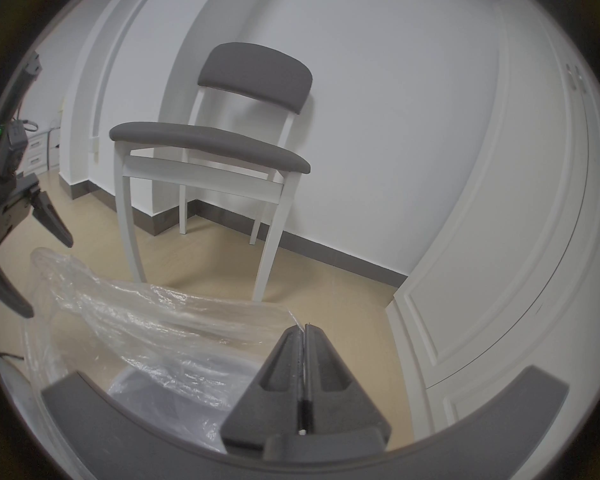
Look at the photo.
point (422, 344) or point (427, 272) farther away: point (427, 272)
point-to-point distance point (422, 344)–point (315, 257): 58.2 centimetres
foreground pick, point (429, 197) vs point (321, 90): point (321, 90)
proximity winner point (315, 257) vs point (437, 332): point (437, 332)
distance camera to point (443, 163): 55.0 centimetres
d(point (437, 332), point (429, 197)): 57.7 centimetres
